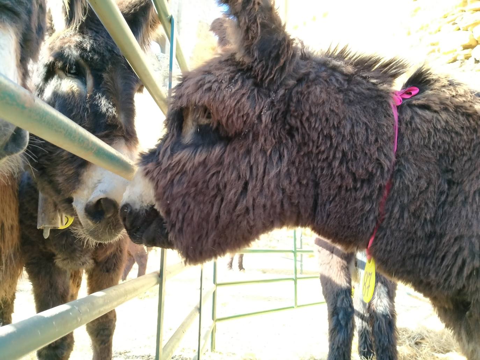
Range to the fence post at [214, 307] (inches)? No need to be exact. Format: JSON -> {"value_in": 122}
